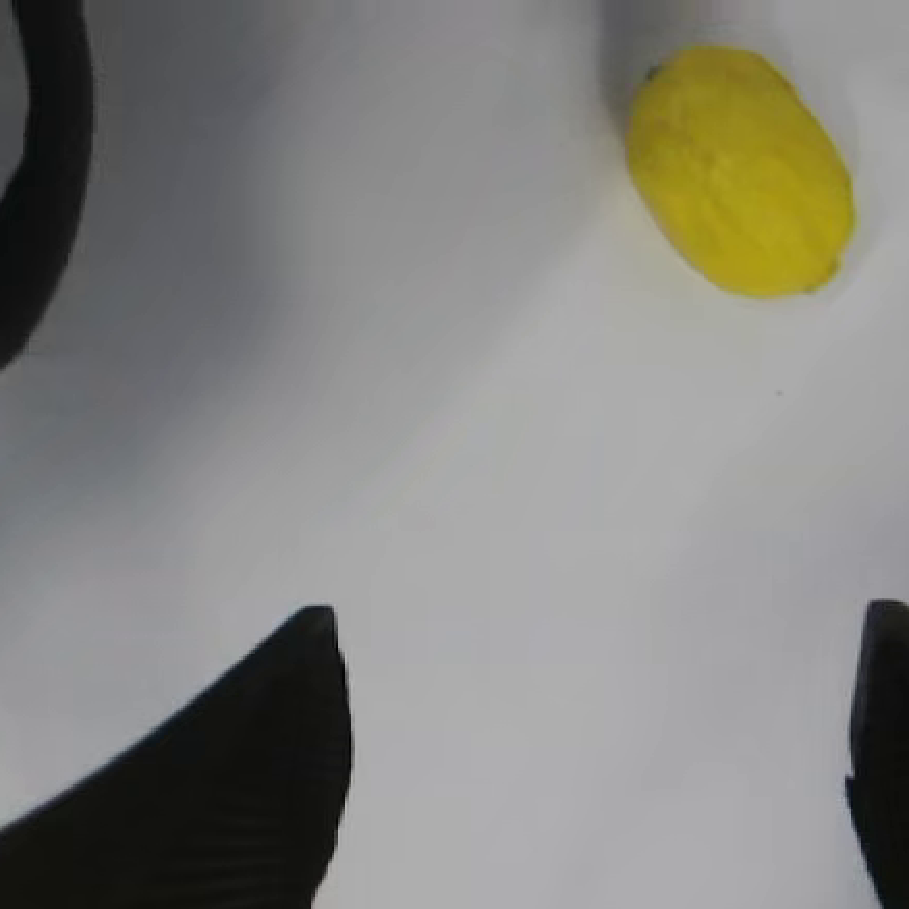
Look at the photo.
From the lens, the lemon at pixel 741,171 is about 23.8 cm away.
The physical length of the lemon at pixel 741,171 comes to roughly 6.6 cm.
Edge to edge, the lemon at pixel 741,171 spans 4.5 cm.
